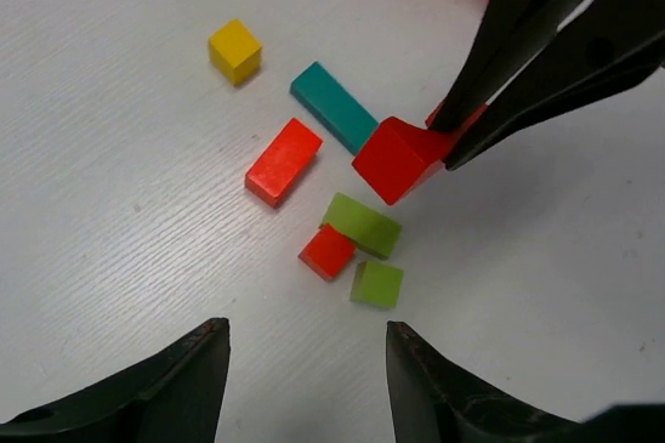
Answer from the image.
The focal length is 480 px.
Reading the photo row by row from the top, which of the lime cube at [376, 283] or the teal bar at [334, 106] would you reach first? The teal bar
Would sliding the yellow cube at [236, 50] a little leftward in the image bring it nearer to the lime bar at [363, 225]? No
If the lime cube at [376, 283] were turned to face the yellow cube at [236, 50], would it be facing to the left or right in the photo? Left
